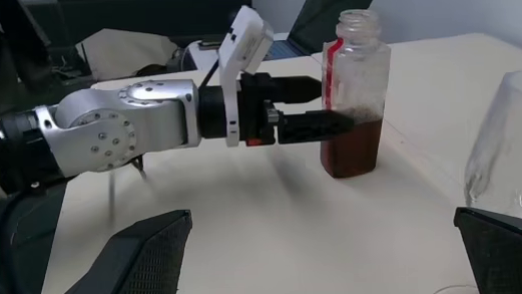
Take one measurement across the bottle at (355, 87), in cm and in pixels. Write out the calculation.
Real size ~ 15.5 cm
Endpoints: (353, 176), (357, 10)
Apparent size = sqrt((357 - 353)**2 + (176 - 10)**2) = 166 px
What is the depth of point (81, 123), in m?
0.292
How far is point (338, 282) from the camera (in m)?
0.292
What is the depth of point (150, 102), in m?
0.317
